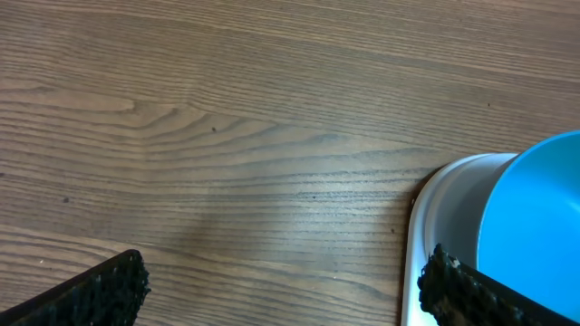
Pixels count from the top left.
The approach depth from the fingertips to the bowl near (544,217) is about 10.5 cm.
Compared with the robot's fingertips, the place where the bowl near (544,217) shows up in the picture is higher.
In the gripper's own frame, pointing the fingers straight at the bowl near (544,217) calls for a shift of 18.7 cm to the right and 5.8 cm down.
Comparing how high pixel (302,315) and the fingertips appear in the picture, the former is lower.
